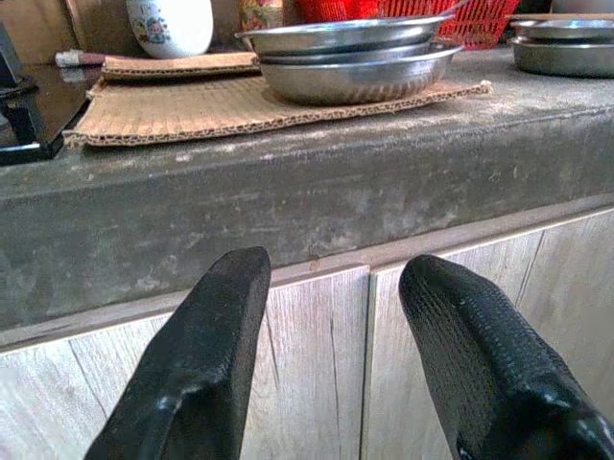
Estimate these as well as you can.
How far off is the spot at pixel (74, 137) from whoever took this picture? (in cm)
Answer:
20.0 centimetres.
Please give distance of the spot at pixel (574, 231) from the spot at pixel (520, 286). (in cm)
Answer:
The distance is about 6.3 centimetres.
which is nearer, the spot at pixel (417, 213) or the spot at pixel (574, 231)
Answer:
It's the spot at pixel (417, 213).
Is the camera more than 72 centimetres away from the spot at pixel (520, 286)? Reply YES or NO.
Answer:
NO
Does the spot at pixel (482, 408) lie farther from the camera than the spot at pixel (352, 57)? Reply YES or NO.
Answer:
NO
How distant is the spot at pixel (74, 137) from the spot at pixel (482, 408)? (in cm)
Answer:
My estimate is 21.7 centimetres.
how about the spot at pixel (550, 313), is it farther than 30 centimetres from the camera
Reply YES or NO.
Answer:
YES
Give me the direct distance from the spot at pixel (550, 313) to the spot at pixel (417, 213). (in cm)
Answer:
Approximately 21.9 centimetres.
